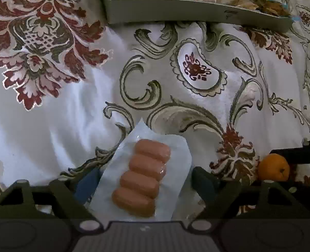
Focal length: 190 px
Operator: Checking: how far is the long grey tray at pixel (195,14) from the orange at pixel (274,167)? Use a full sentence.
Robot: From the long grey tray at pixel (195,14) to the orange at pixel (274,167) it is 20.6cm.
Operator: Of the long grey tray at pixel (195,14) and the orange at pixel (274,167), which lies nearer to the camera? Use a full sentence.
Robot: Between the orange at pixel (274,167) and the long grey tray at pixel (195,14), the nearer to the camera turns out to be the orange.
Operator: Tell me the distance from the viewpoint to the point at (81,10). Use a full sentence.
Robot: The range from the camera to the point at (81,10) is 18.5cm.
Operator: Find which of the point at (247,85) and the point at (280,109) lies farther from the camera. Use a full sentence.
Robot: Of the two, the point at (247,85) and the point at (280,109), the farther is the point at (280,109).
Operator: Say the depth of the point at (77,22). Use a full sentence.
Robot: From the viewpoint of this photo, the point at (77,22) is 18.0cm away.
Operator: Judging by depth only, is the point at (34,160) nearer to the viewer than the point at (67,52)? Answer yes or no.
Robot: yes
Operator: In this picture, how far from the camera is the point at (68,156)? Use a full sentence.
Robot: The range from the camera to the point at (68,156) is 13.9cm.
